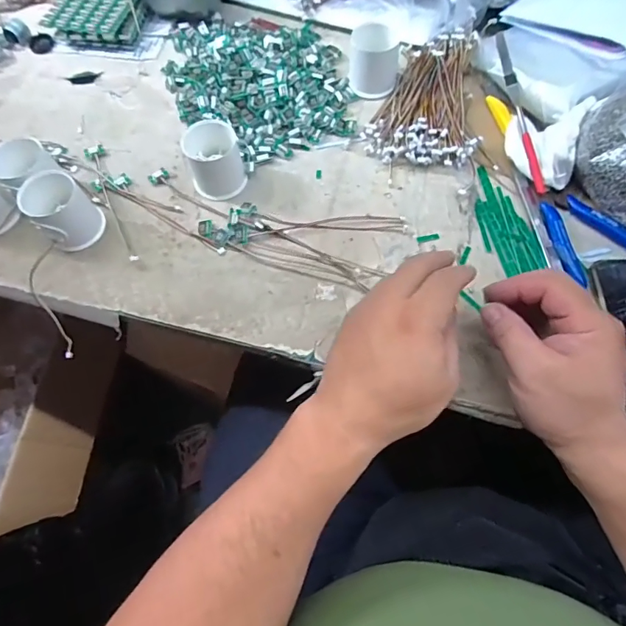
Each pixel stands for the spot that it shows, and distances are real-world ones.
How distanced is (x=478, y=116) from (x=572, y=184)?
0.126m

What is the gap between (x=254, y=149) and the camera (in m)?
0.456

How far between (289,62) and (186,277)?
10.72 inches

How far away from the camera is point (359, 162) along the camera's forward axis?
45.2 cm

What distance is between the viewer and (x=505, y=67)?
456mm

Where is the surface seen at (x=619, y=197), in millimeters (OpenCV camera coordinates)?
(270, -102, 385)

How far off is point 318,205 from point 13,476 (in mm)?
667

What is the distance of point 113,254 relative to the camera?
0.418 meters

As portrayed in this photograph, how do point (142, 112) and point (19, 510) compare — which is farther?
point (19, 510)

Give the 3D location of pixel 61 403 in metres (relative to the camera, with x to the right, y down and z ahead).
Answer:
(-0.460, 0.165, 0.799)

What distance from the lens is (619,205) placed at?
0.389 meters

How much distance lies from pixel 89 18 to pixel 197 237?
327 mm

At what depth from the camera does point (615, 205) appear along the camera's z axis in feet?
1.286

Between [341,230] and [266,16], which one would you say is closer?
[341,230]

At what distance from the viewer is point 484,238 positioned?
0.411m

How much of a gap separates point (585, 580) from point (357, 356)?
255 millimetres

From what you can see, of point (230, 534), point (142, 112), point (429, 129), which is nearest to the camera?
point (230, 534)

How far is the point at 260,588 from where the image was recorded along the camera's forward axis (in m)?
0.261

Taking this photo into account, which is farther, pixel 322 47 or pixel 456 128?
pixel 322 47

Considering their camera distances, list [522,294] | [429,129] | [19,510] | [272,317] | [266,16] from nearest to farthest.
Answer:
[522,294] → [272,317] → [429,129] → [266,16] → [19,510]

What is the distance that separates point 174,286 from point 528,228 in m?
0.334

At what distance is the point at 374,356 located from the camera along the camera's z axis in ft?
0.919

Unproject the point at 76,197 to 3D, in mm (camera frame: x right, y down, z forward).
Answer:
(-215, -105, 397)
